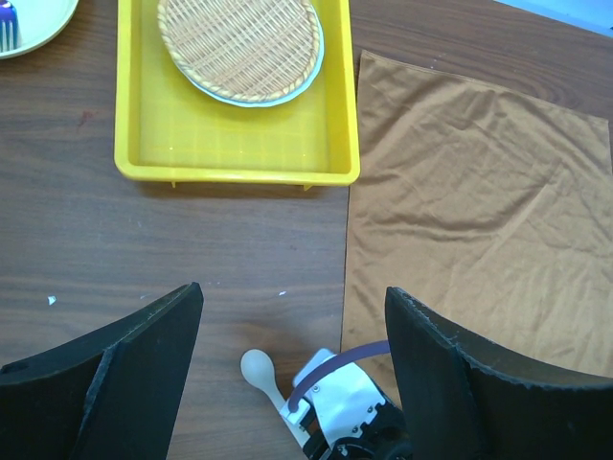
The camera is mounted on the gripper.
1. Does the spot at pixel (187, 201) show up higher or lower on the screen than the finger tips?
higher
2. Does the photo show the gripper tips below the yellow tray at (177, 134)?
yes
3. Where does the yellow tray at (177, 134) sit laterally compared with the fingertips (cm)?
left: 14.2 cm
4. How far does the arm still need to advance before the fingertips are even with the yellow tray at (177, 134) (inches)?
11.1 in
